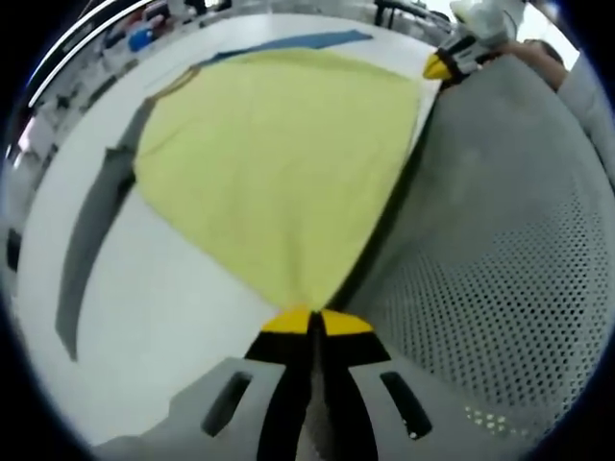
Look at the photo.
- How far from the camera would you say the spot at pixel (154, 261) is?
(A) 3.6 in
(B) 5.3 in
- (B)
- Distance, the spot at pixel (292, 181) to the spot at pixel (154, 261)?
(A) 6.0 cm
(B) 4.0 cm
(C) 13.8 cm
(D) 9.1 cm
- (C)
